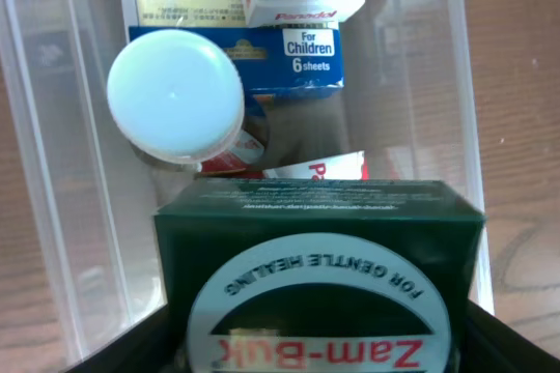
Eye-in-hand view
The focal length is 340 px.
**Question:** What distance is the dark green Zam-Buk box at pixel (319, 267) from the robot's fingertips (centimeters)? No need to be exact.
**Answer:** 4 centimeters

